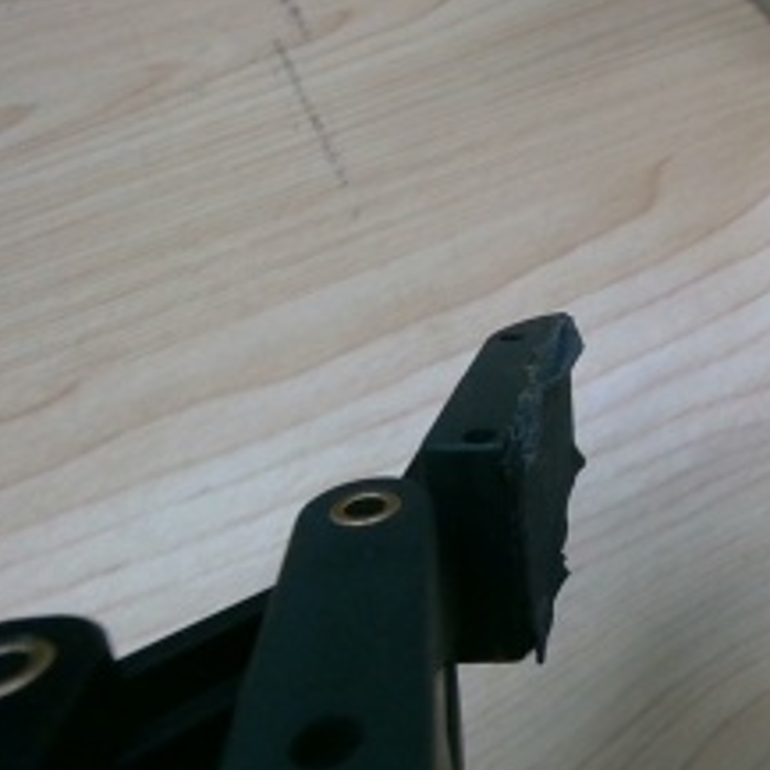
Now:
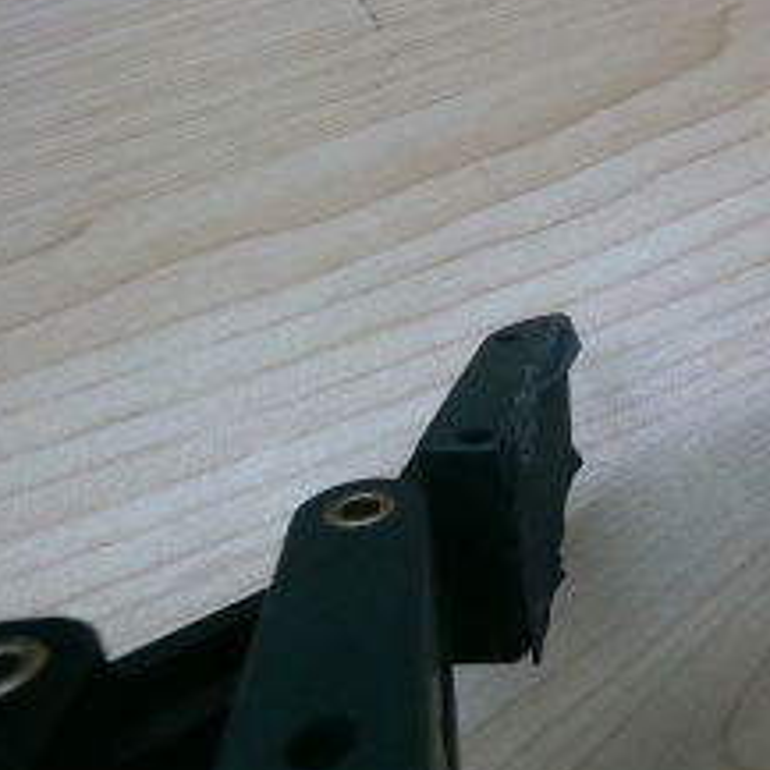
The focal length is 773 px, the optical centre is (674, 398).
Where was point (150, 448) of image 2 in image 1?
[128, 600]
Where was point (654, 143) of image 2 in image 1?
[588, 298]
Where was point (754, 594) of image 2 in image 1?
[655, 736]
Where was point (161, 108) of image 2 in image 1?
[146, 267]
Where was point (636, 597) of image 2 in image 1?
[552, 740]
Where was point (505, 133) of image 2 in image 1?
[454, 289]
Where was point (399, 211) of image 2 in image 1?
[356, 367]
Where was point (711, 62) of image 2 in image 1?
[643, 216]
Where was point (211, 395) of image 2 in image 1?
[183, 549]
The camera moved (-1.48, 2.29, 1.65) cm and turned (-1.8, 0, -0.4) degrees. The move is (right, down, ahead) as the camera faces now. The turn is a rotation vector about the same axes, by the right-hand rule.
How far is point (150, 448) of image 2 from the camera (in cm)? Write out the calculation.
Same point in image 1: (128, 600)
Lens distortion: small
Corrected for the turn = (128, 600) rotated by (1.8, 0, 0.4) degrees = (131, 570)
Shift in y = 570 − 448 = 122 px
Pixels from centre = 570 − 398 = 172 px
Depth = (focal length × move down − pixels from centre × move ahead) ÷ shift = (773 × 2.29 − 172 × 1.65) ÷ 122 = (1770.17 − 283.8) ÷ 122 = 1486.37 ÷ 122 = 12.2 cm
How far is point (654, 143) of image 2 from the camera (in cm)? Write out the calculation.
Same point in image 1: (588, 298)
Lens distortion: small
Corrected for the turn = (588, 298) rotated by (1.8, 0, 0.4) degrees = (588, 273)
Shift in y = 273 − 143 = 130 px
Pixels from centre = 273 − 398 = -125 px
Depth = (focal length × move down − pixels from centre × move ahead) ÷ shift = (773 × 2.29 − (-125) × 1.65) ÷ 130 = (1770.17 − (-206.25)) ÷ 130 = 1976.42 ÷ 130 = 15.2 cm
